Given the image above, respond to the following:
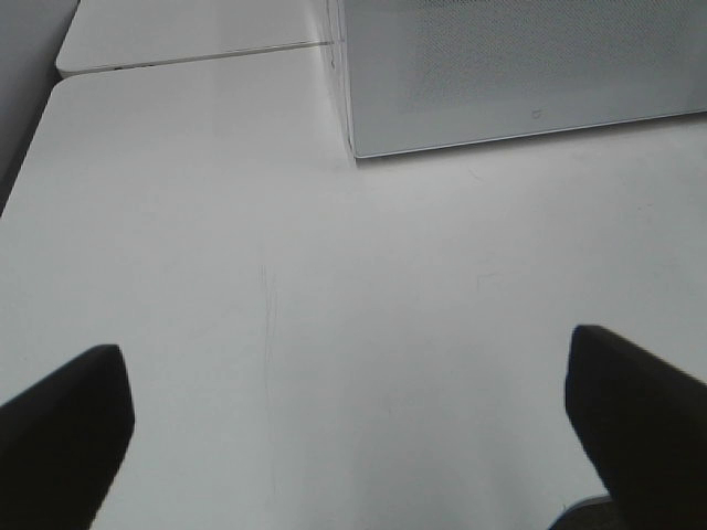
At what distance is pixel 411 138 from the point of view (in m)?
0.52

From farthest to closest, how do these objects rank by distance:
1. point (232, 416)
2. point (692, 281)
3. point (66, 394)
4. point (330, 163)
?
point (330, 163) → point (692, 281) → point (232, 416) → point (66, 394)

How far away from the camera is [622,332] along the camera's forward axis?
1.336 ft

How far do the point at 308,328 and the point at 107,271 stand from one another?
0.19m

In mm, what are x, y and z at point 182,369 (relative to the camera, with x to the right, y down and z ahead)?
(-128, 97, 415)

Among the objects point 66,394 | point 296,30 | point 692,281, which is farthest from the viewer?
point 296,30

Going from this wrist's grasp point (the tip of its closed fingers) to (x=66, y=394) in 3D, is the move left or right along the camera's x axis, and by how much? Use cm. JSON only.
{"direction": "left", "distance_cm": 5.0}

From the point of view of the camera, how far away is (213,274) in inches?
18.64

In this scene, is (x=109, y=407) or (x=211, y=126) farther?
(x=211, y=126)

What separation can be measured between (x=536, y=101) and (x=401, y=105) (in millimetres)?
129

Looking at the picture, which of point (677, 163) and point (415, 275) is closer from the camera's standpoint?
point (415, 275)

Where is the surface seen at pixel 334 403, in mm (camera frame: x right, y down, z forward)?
(-12, 115, 387)

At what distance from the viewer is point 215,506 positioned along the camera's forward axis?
34.9 cm

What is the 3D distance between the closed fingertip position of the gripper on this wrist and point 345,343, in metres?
0.30

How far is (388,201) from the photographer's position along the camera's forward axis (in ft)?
1.69

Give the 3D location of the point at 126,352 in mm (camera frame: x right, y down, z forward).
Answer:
(-175, 87, 428)

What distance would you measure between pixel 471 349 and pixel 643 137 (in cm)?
30.6

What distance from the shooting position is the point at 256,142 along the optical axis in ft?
1.93

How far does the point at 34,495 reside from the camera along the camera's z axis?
0.09 metres

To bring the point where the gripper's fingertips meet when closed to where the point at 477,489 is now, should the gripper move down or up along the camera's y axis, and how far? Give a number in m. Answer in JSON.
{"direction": "down", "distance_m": 0.124}

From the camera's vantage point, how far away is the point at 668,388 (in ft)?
0.29

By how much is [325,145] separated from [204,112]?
0.16 metres

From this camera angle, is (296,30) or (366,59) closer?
(366,59)

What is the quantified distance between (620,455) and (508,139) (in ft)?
1.61

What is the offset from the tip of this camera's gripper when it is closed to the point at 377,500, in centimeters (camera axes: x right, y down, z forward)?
(1.6, 13.1, 22.2)

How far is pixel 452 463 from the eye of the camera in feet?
1.16

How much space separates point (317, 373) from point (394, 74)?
0.26 metres
